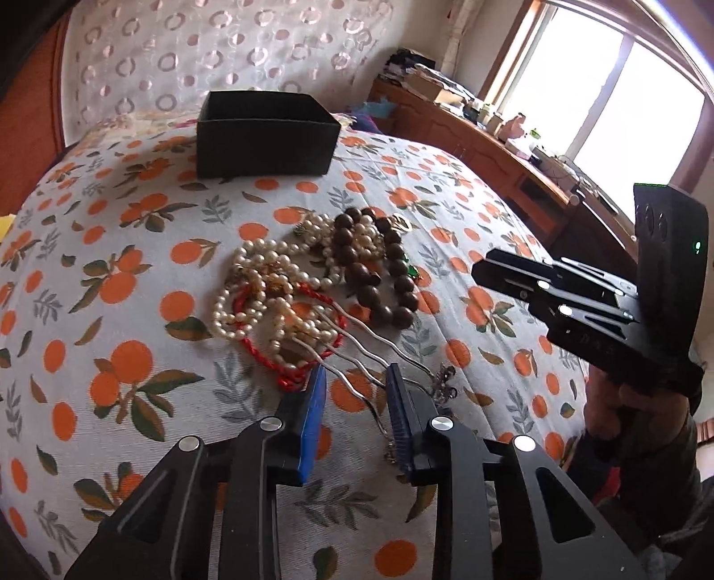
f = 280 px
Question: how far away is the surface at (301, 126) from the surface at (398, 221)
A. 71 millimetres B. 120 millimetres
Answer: B

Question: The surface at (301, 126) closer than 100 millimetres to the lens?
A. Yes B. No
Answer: B

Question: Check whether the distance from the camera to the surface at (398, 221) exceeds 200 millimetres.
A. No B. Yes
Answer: B

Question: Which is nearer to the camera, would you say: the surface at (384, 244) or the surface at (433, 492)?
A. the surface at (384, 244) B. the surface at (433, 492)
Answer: B

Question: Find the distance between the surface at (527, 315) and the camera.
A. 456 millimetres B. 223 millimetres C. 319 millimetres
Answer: B

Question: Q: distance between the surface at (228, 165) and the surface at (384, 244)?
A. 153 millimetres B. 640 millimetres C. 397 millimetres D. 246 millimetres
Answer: A

